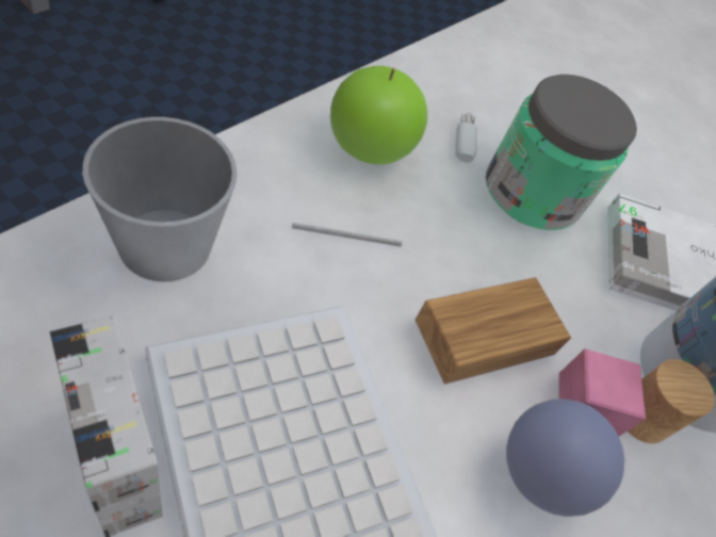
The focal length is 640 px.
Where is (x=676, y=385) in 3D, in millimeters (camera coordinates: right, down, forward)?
(203, 74, 409)

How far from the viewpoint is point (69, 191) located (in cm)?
126.9

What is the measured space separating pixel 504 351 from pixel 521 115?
18.6 cm

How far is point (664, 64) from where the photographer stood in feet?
2.395

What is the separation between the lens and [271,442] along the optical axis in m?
0.363

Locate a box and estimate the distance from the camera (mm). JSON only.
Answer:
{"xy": [661, 251], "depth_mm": 519}

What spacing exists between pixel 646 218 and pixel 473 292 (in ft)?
0.646

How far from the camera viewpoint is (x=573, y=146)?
1.506 feet

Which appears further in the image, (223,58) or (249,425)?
(223,58)

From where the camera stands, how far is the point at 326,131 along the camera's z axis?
0.545m

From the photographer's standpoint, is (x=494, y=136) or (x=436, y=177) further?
(x=494, y=136)

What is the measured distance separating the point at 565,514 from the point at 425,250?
0.692 ft

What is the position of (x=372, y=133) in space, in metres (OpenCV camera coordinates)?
(0.011, -0.102, 0.483)

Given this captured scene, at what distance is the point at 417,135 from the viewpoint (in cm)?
49.9

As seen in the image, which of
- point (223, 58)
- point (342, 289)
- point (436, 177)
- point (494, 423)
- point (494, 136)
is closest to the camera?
point (494, 423)

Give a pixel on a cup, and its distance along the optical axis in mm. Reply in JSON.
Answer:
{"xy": [161, 190], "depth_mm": 443}

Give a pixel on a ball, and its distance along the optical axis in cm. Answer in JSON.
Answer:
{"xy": [565, 457], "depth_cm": 34.8}

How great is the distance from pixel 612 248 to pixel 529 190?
9.3 centimetres

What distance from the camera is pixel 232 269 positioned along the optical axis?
1.459 ft

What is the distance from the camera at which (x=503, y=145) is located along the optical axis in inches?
20.27
